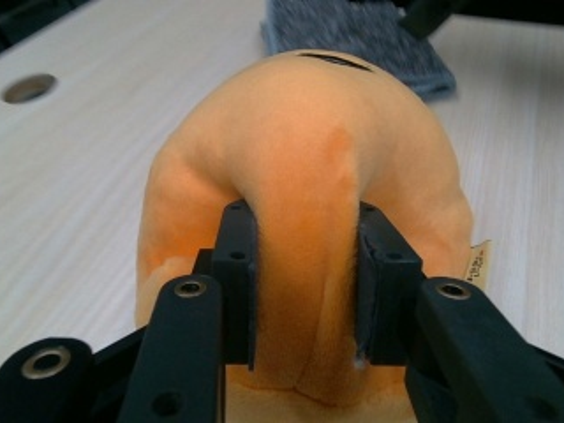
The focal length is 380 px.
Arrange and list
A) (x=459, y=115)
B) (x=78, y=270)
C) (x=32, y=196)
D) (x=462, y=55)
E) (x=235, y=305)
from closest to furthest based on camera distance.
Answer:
1. (x=235, y=305)
2. (x=78, y=270)
3. (x=32, y=196)
4. (x=459, y=115)
5. (x=462, y=55)

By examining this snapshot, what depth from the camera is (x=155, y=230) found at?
0.415 ft

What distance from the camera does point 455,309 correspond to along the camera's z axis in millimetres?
66

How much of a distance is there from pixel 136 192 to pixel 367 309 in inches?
8.06

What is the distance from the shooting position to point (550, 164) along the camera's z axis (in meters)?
0.248

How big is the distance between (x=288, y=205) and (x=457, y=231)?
0.248ft

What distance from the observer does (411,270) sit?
0.076 m

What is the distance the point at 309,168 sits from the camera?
0.091 metres

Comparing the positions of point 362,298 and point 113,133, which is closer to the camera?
point 362,298

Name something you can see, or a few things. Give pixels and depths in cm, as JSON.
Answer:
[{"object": "plush", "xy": [307, 133], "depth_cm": 9.3}]

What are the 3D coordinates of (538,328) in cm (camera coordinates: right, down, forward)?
(11.9, 5.4, 18.1)

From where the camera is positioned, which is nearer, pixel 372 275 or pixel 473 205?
pixel 372 275

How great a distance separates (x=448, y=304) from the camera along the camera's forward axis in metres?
0.067

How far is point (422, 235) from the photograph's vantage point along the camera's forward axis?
129mm

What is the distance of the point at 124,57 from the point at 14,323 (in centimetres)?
27.6

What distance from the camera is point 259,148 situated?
0.307ft

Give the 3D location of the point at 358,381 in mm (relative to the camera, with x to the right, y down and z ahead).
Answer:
(19, 42, 95)

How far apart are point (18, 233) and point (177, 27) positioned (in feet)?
0.916
